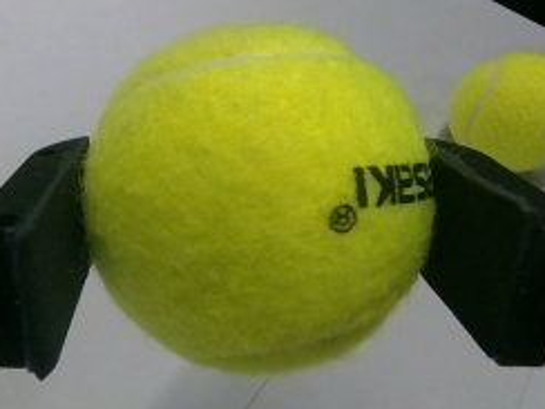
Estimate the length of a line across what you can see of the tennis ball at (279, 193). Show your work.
Real size ≈ 6.7 cm
Opposite edges: (85, 218), (431, 175)
Size in pixels = √((431 − 85)² + (218 − 175)²) = 349 px
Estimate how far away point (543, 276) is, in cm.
7.7
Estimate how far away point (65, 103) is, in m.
0.266
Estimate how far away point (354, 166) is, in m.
0.082
